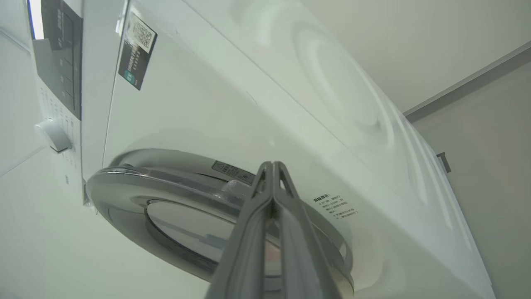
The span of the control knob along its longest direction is 5.0 centimetres.
